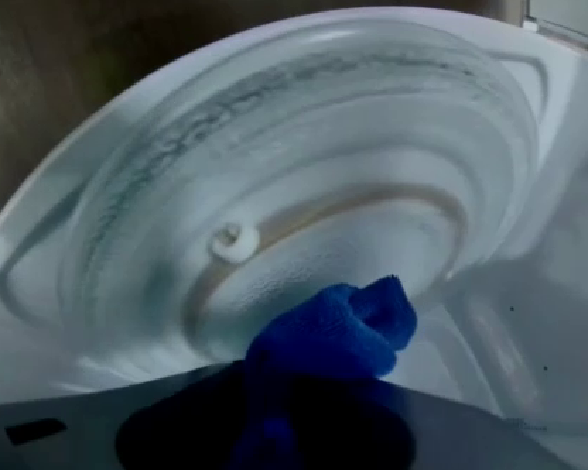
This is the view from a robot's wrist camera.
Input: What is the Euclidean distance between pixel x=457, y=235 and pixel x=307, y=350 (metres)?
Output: 0.100 metres
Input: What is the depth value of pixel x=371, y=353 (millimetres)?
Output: 82 millimetres
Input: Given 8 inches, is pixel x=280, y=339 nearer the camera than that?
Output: yes
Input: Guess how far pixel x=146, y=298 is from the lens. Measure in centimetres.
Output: 5.6 centimetres
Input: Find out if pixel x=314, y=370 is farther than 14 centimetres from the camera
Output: no
